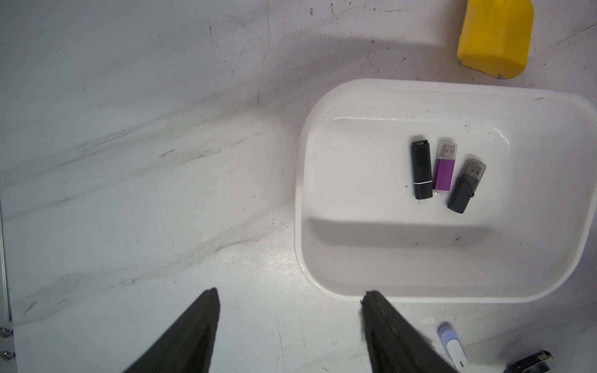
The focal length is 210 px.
<question>Work out how much the end effector should move sideways and vertically to point at the usb flash drive at pixel 446,154.</question>
<answer>right: 15.9 cm and up: 1.5 cm</answer>
<question>Does the TCP fall short of the usb flash drive at pixel 446,154 after 8 cm along its heading? Return a boolean.</question>
<answer>true</answer>
